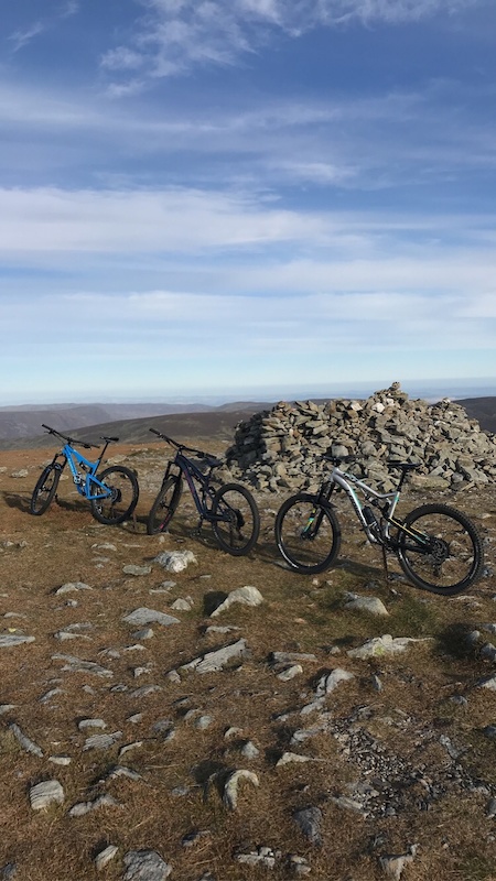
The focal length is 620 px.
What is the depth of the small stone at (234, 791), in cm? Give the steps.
Opposite edges: (255, 773), (224, 804)
Actual size ~ 30.1 cm
Apparent size = sqrt((255 - 224)**2 + (804 - 773)**2) = 44 px
Distance from the camera = focal length * actual size / apparent size = 620 * 30.1 / 44 = 424.1 cm
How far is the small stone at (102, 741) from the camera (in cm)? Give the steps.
Opposite edges: (84, 743), (120, 738)
Actual size ~ 29.2 cm
Apparent size = sqrt((120 - 84)**2 + (743 - 738)**2) = 36 px
Distance from the camera = focal length * actual size / apparent size = 620 * 29.2 / 36 = 502.9 cm
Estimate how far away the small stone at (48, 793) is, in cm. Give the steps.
Opposite edges: (29, 800), (63, 789)
Actual size ~ 24.3 cm
Apparent size = sqrt((63 - 29)**2 + (800 - 789)**2) = 36 px
Distance from the camera = focal length * actual size / apparent size = 620 * 24.3 / 36 = 418.5 cm
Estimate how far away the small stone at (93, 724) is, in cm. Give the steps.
Opposite edges: (77, 725), (106, 724)
Actual size ~ 24.2 cm
Apparent size = sqrt((106 - 77)**2 + (725 - 724)**2) = 29 px
Distance from the camera = focal length * actual size / apparent size = 620 * 24.2 / 29 = 517.4 cm
